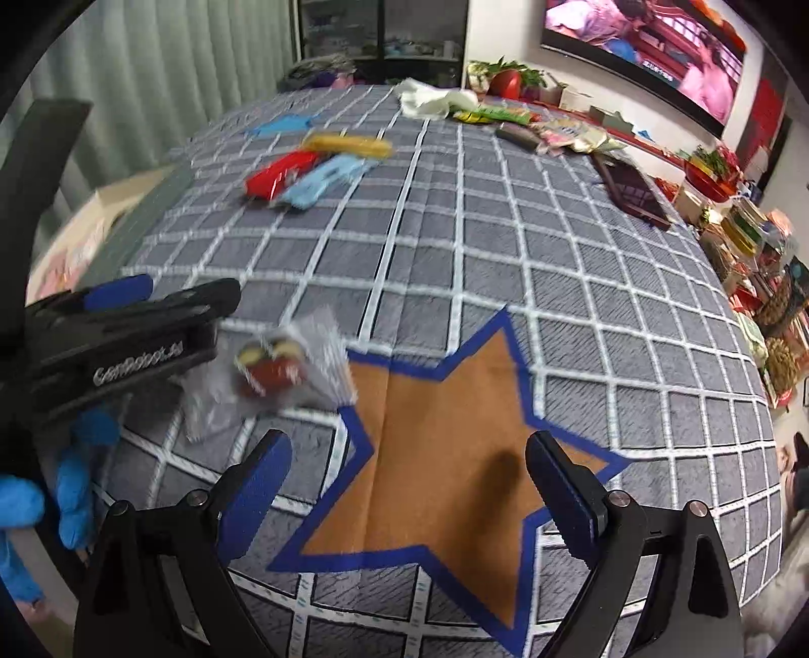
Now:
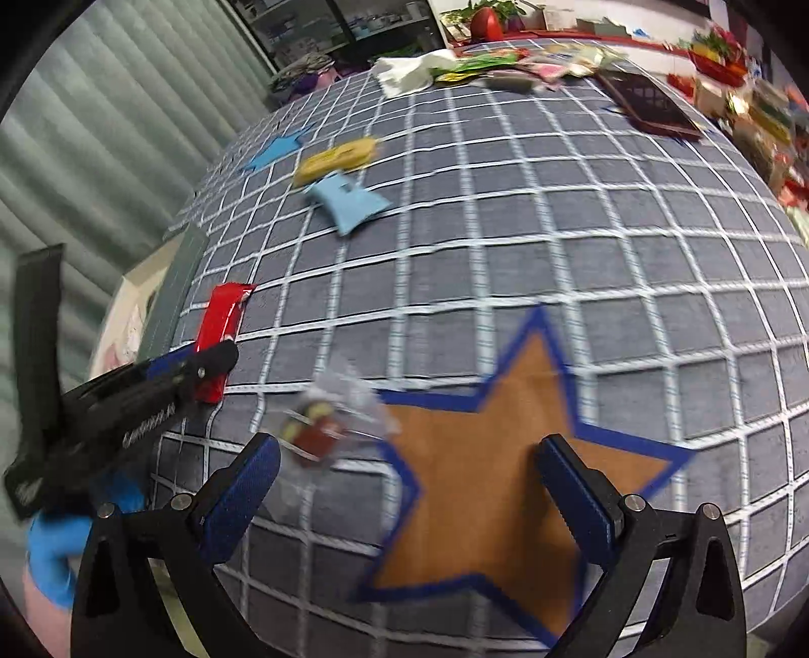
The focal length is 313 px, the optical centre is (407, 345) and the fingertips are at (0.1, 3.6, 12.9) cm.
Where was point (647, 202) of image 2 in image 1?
[610, 261]
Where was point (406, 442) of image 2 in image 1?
[362, 400]
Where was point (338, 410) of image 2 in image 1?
[304, 354]
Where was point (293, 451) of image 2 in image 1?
[245, 382]
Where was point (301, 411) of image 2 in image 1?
[270, 343]
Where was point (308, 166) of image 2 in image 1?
[315, 146]
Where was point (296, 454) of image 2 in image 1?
[247, 385]
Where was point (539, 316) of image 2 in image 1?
[503, 318]
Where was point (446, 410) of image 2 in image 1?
[408, 376]
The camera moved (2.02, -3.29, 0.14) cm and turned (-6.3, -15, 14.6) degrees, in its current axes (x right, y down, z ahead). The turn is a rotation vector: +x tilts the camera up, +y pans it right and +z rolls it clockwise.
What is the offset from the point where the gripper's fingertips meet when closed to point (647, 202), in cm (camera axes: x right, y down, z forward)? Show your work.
In image 1: (610, 261)
Lens distortion: too large to triangulate
Estimated depth ≈ 13.4 cm
Right of the camera ≈ 14.8 cm
Down from the camera ≈ -8.8 cm
From the fingertips = (right, down, depth) - fingertips = (14.8, -8.8, 13.4) - (0.1, 3.6, 12.9) = (14.7, -12.4, 0.5) cm
Between the fingers? no
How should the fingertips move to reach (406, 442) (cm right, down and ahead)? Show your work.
In image 1: (362, 400)
Lens distortion: small
Corrected for the turn = (362, 400) rotated by (6.3, 15, -14.6) degrees = (454, 364)
Shift in y = 364 - 442 = -78 px
Pixels from centre = 364 - 345 = 19 px
Depth = (focal length × move down - pixels from centre × move ahead) / shift = (313 × (-3.29) - 19 × 0.14) / (-78) = (-1029.77 - 2.66) / (-78) = -1032.43 / (-78) = 13.2 cm
Right of the camera = (x - centre x) × depth / focal length = (406 - 407) × 13.2 / 313 = 0.0 cm
Down from the camera = (y - centre y) × depth / focal length = (442 - 345) × 13.2 / 313 = 4.1 cm
From the fingertips = (right, down, depth) - fingertips = (0.0, 4.1, 13.2) - (0.1, 3.6, 12.9) = (-0.1, 0.5, 0.3) cm
Between the fingers? yes
